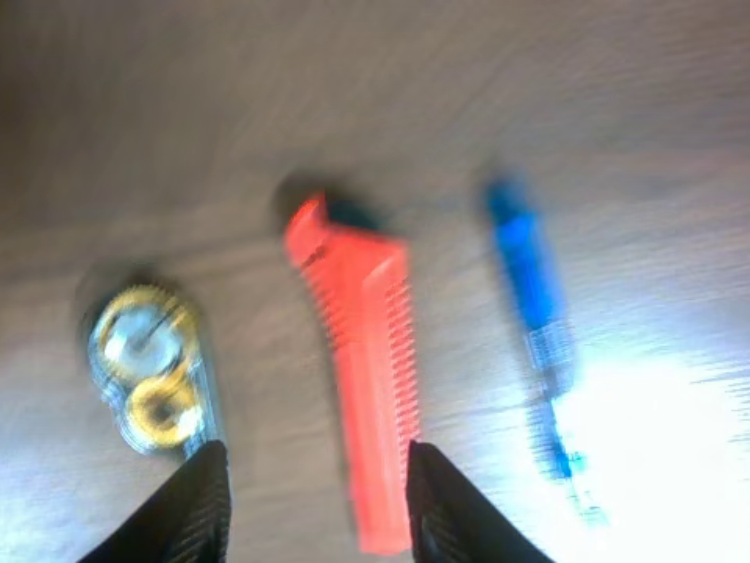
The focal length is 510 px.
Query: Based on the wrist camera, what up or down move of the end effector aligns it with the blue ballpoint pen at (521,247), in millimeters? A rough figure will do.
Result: 4 up
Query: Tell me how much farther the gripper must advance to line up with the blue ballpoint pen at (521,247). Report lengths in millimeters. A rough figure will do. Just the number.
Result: 105
